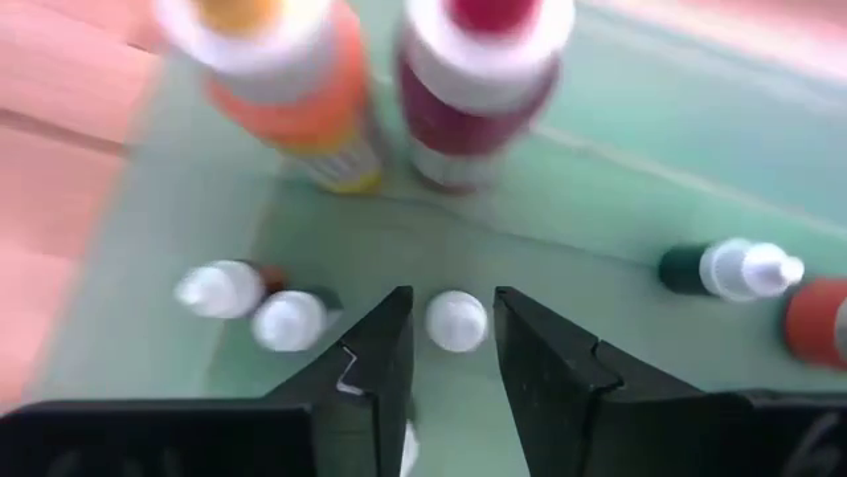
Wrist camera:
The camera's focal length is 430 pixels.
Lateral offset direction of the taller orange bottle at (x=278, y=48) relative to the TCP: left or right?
Left
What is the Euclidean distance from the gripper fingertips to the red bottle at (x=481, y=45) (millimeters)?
Roughly 64 millimeters
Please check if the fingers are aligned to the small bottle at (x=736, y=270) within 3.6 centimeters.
No
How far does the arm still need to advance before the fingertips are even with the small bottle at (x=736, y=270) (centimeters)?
Roughly 1.5 centimeters
